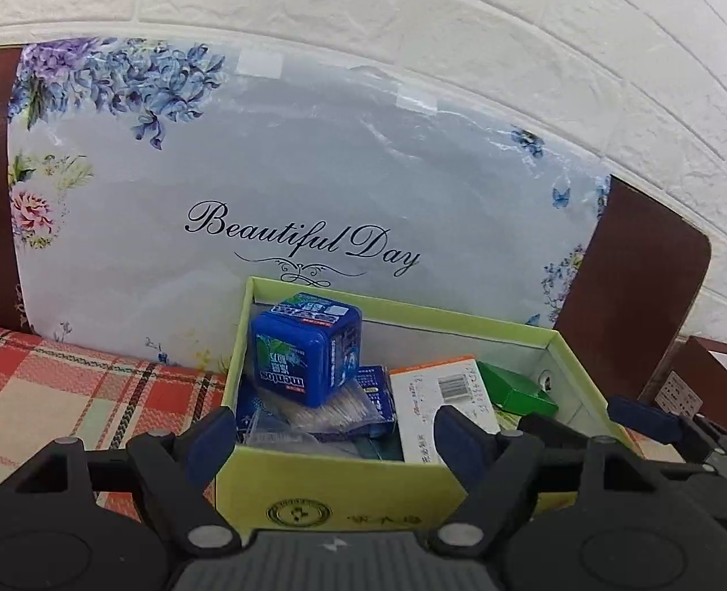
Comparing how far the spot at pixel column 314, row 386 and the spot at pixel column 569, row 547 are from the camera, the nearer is the spot at pixel column 569, row 547.
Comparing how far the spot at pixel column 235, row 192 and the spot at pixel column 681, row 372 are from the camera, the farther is the spot at pixel column 681, row 372.
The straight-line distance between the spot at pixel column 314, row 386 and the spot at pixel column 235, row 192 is 0.140 metres.
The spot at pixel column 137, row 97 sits 0.230 metres from the camera.
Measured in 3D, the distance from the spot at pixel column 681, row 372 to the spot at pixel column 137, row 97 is 0.646 metres.
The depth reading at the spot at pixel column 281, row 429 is 0.264 metres.
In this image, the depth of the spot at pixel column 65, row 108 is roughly 0.220 metres.
